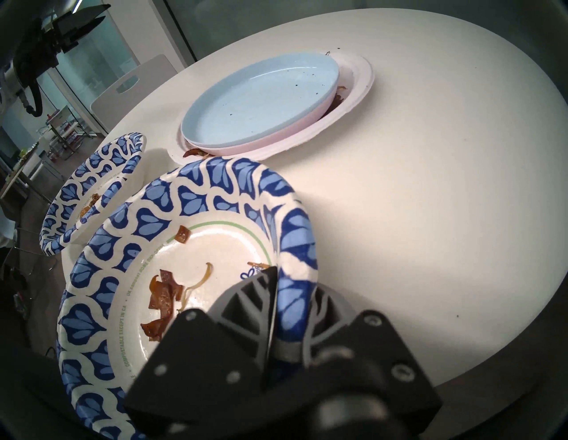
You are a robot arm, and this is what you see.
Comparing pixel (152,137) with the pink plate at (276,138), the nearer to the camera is the pink plate at (276,138).
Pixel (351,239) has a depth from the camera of 5 inches.
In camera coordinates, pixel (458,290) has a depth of 4 inches.
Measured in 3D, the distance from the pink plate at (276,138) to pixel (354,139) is 3 inches.
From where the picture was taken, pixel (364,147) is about 7 inches away.
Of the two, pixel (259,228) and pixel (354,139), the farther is pixel (354,139).
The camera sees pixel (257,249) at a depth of 6 inches.
